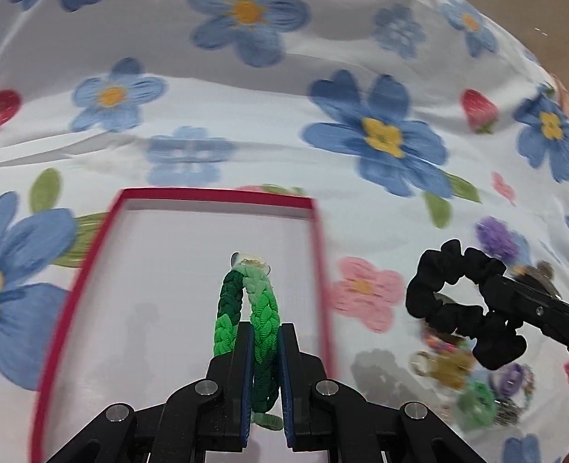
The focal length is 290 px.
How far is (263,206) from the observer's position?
307mm

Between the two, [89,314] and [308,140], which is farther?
[308,140]

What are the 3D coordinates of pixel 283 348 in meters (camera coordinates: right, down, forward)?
(0.000, 0.044, 0.103)

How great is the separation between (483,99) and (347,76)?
1.102 feet

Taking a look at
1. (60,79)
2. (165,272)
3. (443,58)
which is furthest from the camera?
(443,58)

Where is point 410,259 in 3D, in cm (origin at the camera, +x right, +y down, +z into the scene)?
(14.0, 2.8, 29.9)

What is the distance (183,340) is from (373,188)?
0.285 metres

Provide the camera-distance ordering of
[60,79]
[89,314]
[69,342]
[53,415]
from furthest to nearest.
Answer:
[60,79]
[89,314]
[69,342]
[53,415]

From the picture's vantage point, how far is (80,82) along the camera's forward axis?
1.046 ft

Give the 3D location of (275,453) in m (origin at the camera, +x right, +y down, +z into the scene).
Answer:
(-0.003, 0.150, 0.156)

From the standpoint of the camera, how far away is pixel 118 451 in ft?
0.152

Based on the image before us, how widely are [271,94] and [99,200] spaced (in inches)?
11.33

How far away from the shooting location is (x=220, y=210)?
303mm

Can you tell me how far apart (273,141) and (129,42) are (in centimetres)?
26.3

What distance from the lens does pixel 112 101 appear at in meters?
0.330

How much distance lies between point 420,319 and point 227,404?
235mm

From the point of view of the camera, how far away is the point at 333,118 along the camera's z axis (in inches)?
17.09

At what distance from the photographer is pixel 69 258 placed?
22.5 cm

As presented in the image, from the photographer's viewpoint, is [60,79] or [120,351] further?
[60,79]

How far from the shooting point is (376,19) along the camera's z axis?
1.257 ft

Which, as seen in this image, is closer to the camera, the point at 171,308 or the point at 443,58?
the point at 171,308

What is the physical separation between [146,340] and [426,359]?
24.4cm

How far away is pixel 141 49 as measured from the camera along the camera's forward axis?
322mm
